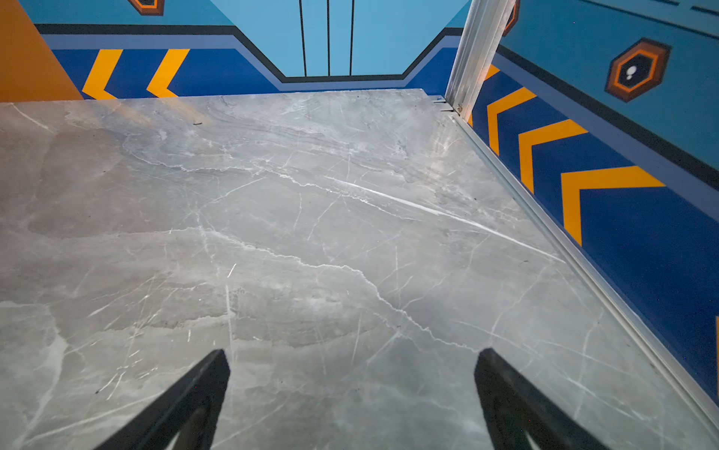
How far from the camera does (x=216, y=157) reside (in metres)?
0.28

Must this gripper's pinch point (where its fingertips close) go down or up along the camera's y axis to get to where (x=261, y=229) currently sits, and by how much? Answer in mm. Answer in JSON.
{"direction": "up", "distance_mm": 41}

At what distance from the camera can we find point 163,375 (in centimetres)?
15.0

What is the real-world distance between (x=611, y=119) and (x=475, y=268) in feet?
0.68

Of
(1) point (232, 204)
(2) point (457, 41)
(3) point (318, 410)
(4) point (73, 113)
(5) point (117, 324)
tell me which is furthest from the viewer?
(2) point (457, 41)

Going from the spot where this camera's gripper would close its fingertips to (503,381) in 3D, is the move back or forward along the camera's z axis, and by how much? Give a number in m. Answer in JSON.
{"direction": "back", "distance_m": 0.017}

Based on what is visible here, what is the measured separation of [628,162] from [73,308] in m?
0.47

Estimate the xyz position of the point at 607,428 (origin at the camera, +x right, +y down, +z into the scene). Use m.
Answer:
(0.148, 0.113, 0.145)

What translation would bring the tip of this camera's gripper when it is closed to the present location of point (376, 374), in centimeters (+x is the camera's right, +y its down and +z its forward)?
(1.7, 4.0, 6.2)

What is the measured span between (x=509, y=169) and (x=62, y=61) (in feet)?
2.08

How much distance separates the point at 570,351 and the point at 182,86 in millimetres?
528

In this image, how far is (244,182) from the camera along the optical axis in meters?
0.26

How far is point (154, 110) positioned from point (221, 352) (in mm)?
380

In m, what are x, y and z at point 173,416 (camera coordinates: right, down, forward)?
(-0.047, 0.050, 0.067)

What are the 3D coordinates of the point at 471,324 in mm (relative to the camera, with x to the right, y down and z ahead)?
(85, 71, 179)

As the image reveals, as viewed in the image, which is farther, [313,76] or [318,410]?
[313,76]

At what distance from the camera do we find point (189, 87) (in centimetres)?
38.2

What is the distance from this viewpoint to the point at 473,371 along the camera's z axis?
16.0 centimetres

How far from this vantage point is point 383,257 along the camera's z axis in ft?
0.69

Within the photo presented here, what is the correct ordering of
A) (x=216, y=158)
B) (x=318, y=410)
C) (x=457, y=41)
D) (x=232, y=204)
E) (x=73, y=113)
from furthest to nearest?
(x=457, y=41) → (x=73, y=113) → (x=216, y=158) → (x=232, y=204) → (x=318, y=410)

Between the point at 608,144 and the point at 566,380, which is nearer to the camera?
the point at 566,380

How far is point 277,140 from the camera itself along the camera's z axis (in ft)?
1.02

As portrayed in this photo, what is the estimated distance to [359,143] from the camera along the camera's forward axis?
31.8cm

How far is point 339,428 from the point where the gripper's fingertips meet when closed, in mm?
73

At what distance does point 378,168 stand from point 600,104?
0.23 meters

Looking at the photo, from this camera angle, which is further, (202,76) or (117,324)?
(202,76)

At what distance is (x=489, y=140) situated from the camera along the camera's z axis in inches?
16.25
